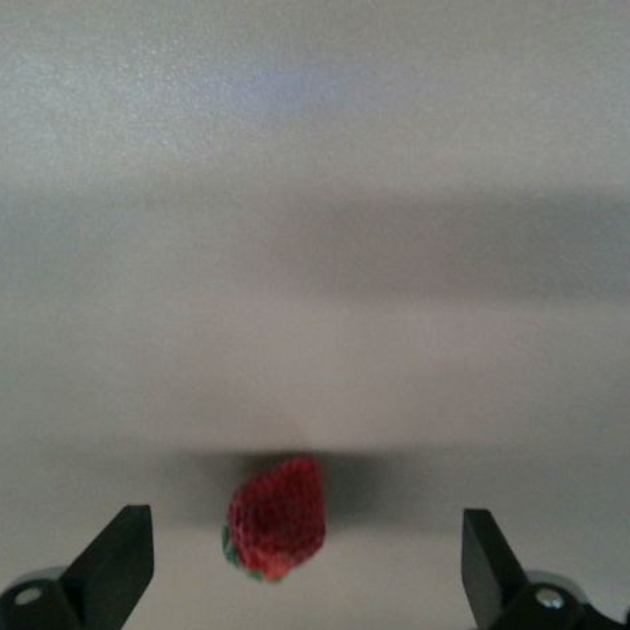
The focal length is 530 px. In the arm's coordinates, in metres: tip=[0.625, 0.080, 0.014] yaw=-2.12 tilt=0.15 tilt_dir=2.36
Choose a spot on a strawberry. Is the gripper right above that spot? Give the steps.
Strawberry: pixel (276, 520)
Spot straight below the gripper: (313, 520)
Offset right in the image ≈ -0.011 m
Offset up in the image ≈ 0.004 m
Image right, in the arm's axes = (cos(yaw), sin(yaw)) = (cos(-2.12), sin(-2.12)) = (-0.522, -0.853)
Image up, in the arm's axes = (-sin(yaw), cos(yaw)) = (0.853, -0.522)
Move = offset right · image right + offset up · image up = -0.011 · (-0.522, -0.853) + 0.004 · (0.853, -0.522) = (0.009, 0.007) m
New position = tip + move = (0.625, 0.080) + (0.009, 0.007) = (0.634, 0.087) m
Distance to move = √(0.009² + 0.007²) = 0.011 m
Lined up (within 0.02 m)? 0.011 < 0.02, so yes
